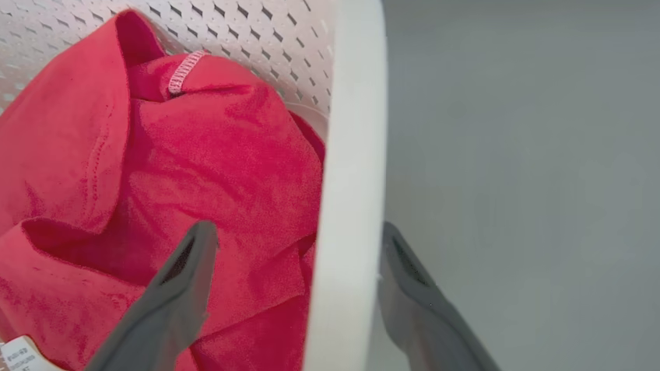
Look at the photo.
depth of point column 50, row 106
[A] 4in
[B] 10in
[C] 7in

[C] 7in

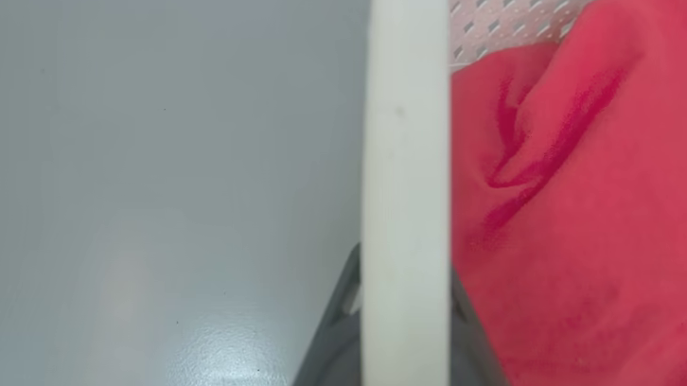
depth of point column 283, row 25
[A] 16in
[B] 2in
[C] 4in
[D] 8in

[D] 8in

